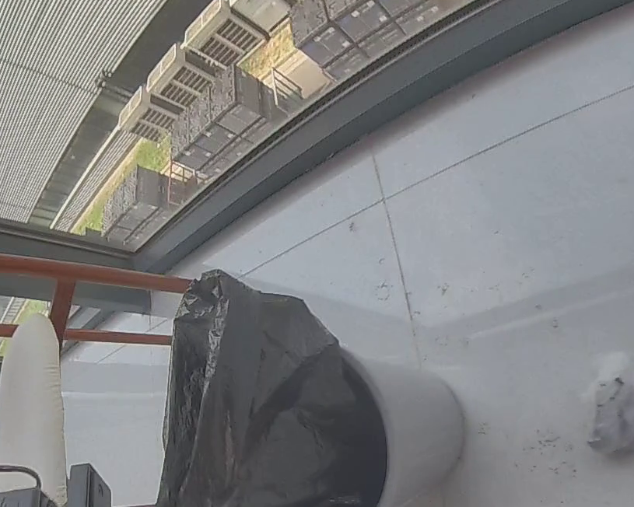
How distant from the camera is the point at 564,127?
1.676 ft

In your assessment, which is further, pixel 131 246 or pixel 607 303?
pixel 131 246

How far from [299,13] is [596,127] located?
0.445m

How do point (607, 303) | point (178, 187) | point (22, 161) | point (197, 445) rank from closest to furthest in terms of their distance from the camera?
1. point (197, 445)
2. point (607, 303)
3. point (22, 161)
4. point (178, 187)

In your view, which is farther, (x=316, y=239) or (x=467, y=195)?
(x=316, y=239)

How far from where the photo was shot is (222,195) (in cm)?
89.2

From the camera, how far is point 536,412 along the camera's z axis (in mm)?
438

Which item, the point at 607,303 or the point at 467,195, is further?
the point at 467,195

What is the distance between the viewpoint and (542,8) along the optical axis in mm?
514

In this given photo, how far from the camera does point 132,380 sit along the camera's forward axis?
111.4 cm

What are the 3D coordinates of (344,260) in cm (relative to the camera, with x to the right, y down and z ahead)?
(4.6, 1.0, 70.0)

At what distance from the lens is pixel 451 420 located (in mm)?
450

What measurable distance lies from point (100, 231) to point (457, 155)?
887mm

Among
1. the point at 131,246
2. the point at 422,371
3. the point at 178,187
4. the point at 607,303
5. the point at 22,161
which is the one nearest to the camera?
the point at 607,303

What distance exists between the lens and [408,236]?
630mm

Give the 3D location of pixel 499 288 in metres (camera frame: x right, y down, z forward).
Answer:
(0.243, 0.040, 0.516)

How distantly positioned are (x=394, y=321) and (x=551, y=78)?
0.431 metres

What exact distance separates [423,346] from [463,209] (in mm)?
207

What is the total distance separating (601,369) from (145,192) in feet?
3.052

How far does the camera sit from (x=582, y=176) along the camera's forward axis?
0.481 metres

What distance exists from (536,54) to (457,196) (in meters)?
0.258

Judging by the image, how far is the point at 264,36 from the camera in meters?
0.620

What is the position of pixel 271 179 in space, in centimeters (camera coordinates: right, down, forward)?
(-8.8, -14.8, 81.1)
